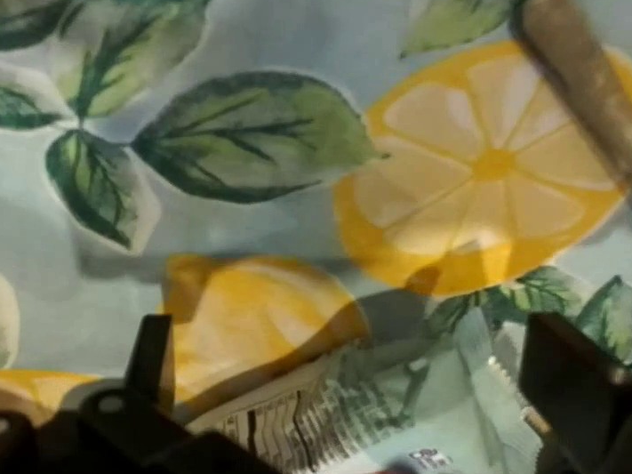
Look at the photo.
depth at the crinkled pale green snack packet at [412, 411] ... 0.157 metres
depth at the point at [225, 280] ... 0.170 metres
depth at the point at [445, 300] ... 0.193 metres
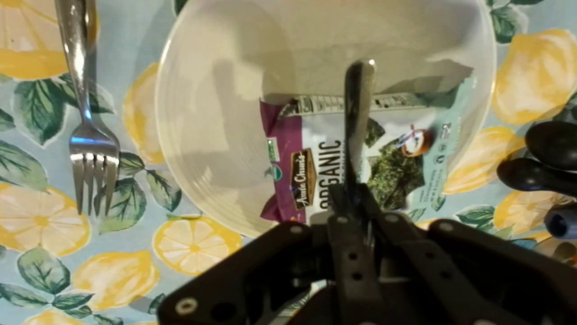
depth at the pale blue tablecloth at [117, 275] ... 0.299 metres
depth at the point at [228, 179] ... 0.241 metres
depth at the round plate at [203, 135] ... 0.217 metres
